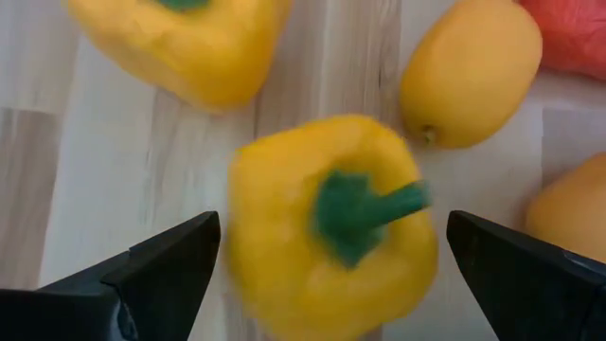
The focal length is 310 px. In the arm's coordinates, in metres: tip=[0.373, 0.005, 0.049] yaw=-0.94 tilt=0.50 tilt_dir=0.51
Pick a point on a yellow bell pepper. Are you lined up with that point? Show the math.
Yellow bell pepper: pixel (331, 227)
Spot straight below the gripper: (334, 227)
Offset right in the picture: about -0.004 m
Offset up in the picture: about 0.000 m
Picture right, in the arm's axes = (cos(yaw), sin(yaw)) = (cos(-0.94), sin(-0.94)) = (0.590, -0.808)
Picture up, in the arm's axes = (-sin(yaw), cos(yaw)) = (0.808, 0.590)
Move = offset right * picture right + offset up * picture up = -0.004 * (0.590, -0.808) + 0.000 * (0.808, 0.590) = (-0.002, 0.003) m
Goal = tip + move = (0.373, 0.005) + (-0.002, 0.003) = (0.371, 0.008) m
Distance to move = sqrt((-0.002)^2 + 0.003^2) = 0.004 m
Lined up (within 0.02 m)? 0.004 < 0.02, so yes
